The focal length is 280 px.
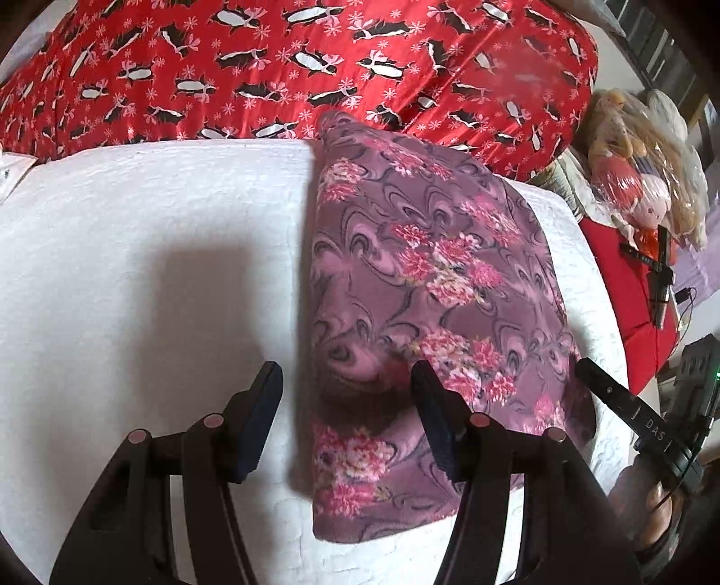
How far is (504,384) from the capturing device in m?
0.137

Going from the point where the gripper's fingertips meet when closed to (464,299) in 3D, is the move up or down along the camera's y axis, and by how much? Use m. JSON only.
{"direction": "up", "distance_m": 0.032}

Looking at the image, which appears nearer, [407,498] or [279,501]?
[407,498]

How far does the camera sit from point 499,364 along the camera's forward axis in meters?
0.141

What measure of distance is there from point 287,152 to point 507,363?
26.6cm

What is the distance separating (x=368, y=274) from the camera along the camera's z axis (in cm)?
15.0

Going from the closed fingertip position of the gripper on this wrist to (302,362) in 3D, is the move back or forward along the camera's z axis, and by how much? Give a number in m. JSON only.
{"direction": "forward", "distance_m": 0.028}

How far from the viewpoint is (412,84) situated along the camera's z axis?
0.857 feet

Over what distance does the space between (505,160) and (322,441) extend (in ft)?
1.550

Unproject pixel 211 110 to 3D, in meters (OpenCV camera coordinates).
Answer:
(-0.173, -0.233, 0.262)

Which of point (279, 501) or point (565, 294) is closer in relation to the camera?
point (279, 501)

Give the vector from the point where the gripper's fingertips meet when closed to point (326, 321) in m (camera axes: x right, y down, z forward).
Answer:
(-0.010, -0.022, 0.004)

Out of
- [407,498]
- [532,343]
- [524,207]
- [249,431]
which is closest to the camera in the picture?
[249,431]

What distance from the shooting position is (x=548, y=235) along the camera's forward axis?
286 mm

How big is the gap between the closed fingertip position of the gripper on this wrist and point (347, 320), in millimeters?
23

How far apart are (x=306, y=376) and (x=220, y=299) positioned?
7.2cm

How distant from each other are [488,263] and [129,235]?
274 mm

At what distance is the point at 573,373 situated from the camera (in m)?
0.163

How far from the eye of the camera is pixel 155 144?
0.767 feet

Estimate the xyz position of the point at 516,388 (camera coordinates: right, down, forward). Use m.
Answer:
(0.102, 0.056, 0.139)

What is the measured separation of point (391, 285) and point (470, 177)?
6.11 inches

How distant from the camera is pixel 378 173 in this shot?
7.27 inches

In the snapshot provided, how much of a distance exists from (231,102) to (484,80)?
0.323 m

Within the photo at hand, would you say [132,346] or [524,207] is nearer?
[132,346]

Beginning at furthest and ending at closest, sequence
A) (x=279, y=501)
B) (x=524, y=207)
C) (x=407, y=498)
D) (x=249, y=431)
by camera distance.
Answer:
(x=524, y=207)
(x=279, y=501)
(x=407, y=498)
(x=249, y=431)

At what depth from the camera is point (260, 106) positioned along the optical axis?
0.274 meters

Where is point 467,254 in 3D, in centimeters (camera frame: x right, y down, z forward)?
(8.1, -2.8, 17.6)
